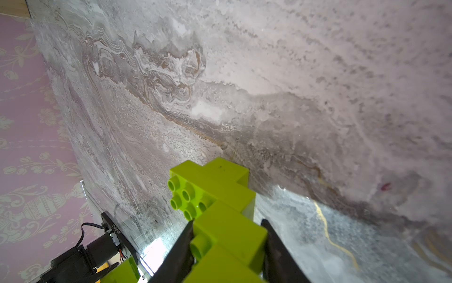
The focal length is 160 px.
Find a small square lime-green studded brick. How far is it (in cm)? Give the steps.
Position in the image: (222, 227)
Endpoints: (193, 227), (264, 242)
Size in the image = √((264 - 193)² + (242 - 227)²) = 73 px
Real size ≈ 3.5 cm
Depth = focal length × real size / size in the image = 160 × 3.5 / 73 = 7.7 cm
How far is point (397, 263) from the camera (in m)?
0.084
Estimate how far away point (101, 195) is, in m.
0.461
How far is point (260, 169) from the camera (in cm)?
11.8
